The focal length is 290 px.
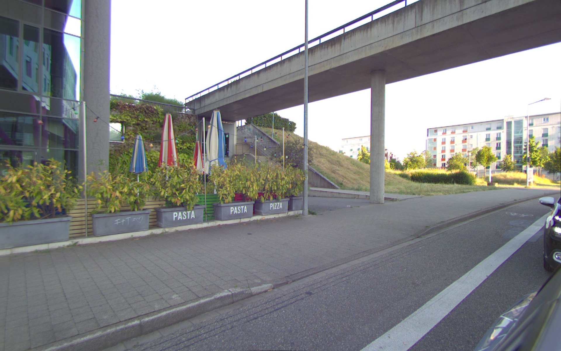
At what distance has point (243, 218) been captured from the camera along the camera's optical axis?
25.4ft

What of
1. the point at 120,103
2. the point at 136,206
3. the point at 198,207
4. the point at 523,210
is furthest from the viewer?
the point at 120,103

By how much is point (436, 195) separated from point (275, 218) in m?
11.3

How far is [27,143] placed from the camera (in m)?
11.4

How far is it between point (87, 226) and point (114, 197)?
77 centimetres

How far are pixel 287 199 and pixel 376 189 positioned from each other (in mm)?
5393

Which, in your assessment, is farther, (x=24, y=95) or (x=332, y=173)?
(x=332, y=173)

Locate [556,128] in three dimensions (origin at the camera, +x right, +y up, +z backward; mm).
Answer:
(75045, 11308, -77916)

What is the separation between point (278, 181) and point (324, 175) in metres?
13.1

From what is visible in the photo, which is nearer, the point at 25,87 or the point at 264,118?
the point at 25,87

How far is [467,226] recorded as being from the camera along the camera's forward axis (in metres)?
7.70

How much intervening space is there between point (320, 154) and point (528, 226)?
19.7 metres

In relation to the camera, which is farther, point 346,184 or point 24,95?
point 346,184

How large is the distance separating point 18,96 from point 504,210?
1902cm

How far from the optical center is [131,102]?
2196cm

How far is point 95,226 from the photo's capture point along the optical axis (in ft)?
18.3

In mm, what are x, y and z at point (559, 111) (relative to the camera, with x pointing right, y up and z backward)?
(75760, 15692, -77775)

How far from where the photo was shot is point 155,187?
266 inches

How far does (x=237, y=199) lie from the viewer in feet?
26.4

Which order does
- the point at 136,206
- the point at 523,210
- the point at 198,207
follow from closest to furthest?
the point at 136,206
the point at 198,207
the point at 523,210

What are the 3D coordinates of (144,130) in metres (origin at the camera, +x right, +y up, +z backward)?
(-8.75, 2.64, -19.18)

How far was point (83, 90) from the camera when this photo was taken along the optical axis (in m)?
7.32

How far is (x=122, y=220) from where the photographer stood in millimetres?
5787
